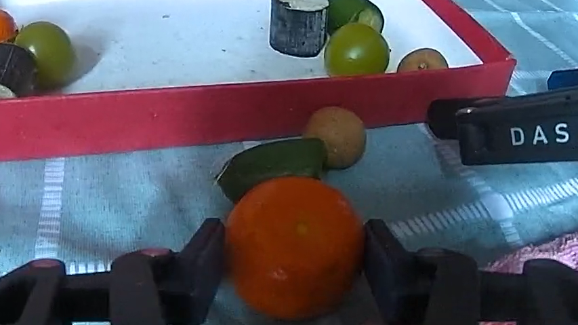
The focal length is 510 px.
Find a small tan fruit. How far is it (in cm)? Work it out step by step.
Location: (334, 126)
Edges: (318, 110), (357, 161)
Apparent size = √((357 − 318)² + (161 − 110)²) = 64 px
Physical size ≈ 2.7 cm
Depth = focal length × physical size / apparent size = 510 × 2.7 / 64 = 21.5 cm
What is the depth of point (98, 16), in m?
0.31
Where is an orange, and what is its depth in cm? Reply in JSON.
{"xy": [293, 230], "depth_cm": 13.0}
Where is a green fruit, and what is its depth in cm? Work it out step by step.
Location: (356, 49)
Edges: (325, 49), (388, 49)
Apparent size = 388 − 325 = 63 px
Physical size ≈ 3.4 cm
Depth = focal length × physical size / apparent size = 510 × 3.4 / 63 = 27.5 cm
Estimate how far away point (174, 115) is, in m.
0.20
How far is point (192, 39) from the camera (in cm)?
30.0
